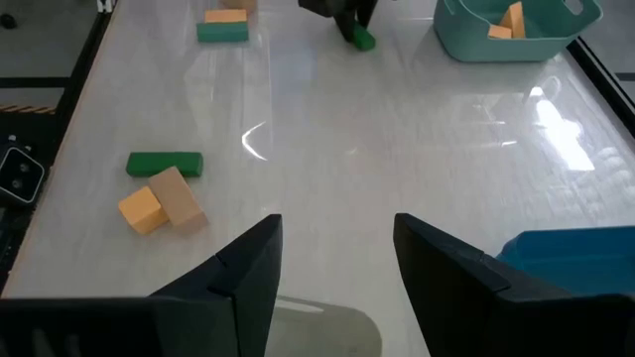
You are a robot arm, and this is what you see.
If the green block at (146,163) and the orange block at (512,21) traded places in a tray, with the green block at (146,163) moving to where the orange block at (512,21) is, which way in the image would the green block at (146,163) move, right or left?
(A) left (B) right
Answer: B
Say someone nudges the orange block at (512,21) straight away from the middle of the picture. Would it slide right or left?
(A) right (B) left
Answer: A
Suppose the planner flips the frame vertically. Which side, left or right, holds the green block at (146,163)?
(A) right (B) left
Answer: B
